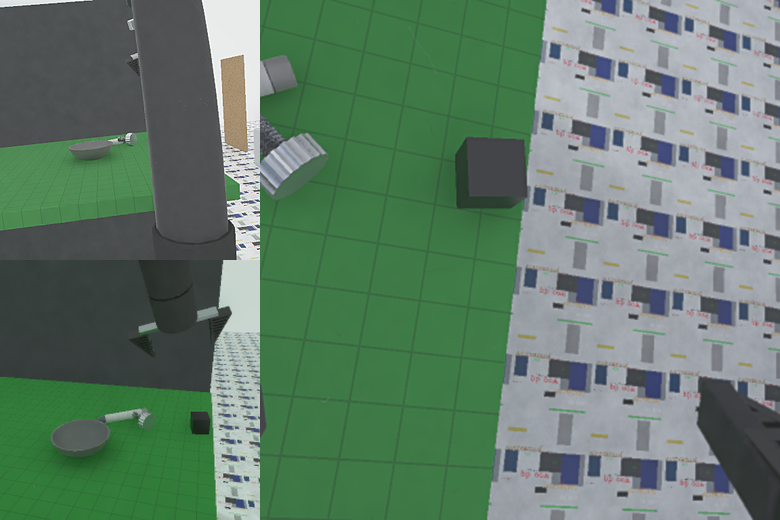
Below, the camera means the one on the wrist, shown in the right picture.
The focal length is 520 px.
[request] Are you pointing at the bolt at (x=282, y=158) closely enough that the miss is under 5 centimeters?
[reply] No
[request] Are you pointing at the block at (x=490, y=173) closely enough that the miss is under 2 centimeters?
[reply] Yes
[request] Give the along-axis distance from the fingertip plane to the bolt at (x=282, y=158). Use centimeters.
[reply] Around 17.8 centimeters
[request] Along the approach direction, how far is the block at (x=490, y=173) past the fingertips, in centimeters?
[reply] Around 20.5 centimeters
